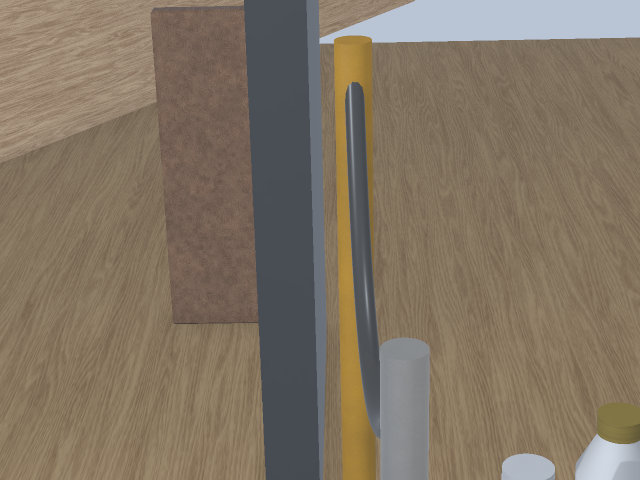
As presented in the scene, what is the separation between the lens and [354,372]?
2.313 ft

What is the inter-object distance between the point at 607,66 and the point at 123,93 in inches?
68.11

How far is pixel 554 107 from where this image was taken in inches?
168.04

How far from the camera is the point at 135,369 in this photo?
266.0cm

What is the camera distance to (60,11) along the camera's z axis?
3971mm

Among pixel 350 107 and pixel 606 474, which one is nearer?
pixel 350 107

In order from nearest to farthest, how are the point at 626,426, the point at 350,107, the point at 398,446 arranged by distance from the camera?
1. the point at 398,446
2. the point at 350,107
3. the point at 626,426

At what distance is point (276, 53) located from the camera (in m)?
1.79

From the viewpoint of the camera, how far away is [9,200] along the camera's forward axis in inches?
141.21

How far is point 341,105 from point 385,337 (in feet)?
7.01

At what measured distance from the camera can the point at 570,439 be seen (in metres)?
2.37

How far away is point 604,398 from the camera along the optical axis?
8.223 feet

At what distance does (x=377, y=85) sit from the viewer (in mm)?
4559

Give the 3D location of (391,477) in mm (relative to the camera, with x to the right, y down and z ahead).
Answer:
(24, 79, 440)

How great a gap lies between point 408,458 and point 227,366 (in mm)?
2246

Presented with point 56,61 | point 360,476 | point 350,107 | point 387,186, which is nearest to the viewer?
point 350,107

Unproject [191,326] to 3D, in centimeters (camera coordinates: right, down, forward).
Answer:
(-27.7, 18.6, 283.7)

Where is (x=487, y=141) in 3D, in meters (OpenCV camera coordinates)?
(0.504, -0.296, 3.961)

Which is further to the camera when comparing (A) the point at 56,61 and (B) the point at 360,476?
(A) the point at 56,61

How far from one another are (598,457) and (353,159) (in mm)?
305

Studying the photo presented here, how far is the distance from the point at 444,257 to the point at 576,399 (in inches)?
28.47

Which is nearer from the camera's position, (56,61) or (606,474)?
(606,474)
